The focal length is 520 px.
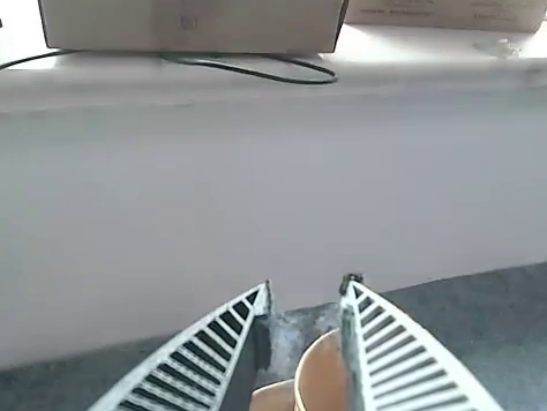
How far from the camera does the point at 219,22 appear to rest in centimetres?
32.5

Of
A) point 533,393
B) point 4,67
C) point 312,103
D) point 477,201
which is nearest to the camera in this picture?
point 4,67

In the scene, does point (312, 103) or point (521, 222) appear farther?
point (521, 222)

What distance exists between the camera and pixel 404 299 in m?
0.559

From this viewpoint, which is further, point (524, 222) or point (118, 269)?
point (524, 222)

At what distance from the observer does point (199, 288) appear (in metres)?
0.478

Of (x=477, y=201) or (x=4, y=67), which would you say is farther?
(x=477, y=201)

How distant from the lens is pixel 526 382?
0.476m

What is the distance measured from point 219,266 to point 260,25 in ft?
0.732

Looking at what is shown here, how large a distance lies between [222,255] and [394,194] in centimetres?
17.2

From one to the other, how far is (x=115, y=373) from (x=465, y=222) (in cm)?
37.6

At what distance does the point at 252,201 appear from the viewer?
443mm

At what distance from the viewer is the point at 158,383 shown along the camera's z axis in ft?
0.321

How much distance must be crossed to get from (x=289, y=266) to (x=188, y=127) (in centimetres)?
17.9

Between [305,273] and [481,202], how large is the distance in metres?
0.200

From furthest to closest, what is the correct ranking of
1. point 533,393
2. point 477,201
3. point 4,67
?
point 477,201 > point 533,393 > point 4,67

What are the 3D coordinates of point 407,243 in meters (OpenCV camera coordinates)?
(0.139, 0.039, 0.536)

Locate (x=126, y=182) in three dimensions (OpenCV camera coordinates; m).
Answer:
(-0.111, -0.017, 0.398)

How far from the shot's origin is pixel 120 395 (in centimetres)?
9.4

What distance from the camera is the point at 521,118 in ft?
1.608

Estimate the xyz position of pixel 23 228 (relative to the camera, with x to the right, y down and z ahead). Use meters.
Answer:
(-0.186, 0.017, 0.393)

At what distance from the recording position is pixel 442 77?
0.395 meters

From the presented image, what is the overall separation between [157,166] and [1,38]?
0.421 ft
